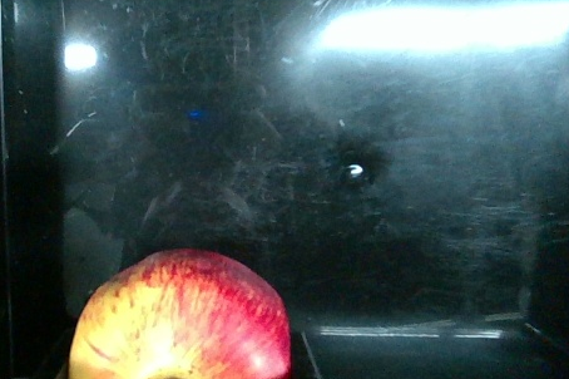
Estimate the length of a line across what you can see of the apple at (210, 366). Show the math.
Actual size ≈ 5.8 cm
Edge pixels: (69, 366), (290, 366)
Size in pixels = 290 - 69 = 221 px
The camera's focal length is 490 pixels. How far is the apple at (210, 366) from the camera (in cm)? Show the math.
Distance = focal length × actual size / size in pixels = 490 × 5.8 / 221 = 12.9 cm
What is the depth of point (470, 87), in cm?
20.0
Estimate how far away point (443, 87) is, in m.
0.200
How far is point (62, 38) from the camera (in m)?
0.198
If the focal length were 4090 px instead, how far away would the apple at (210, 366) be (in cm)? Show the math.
Distance = focal length × actual size / size in pixels = 4090 × 5.8 / 221 = 107.3 cm
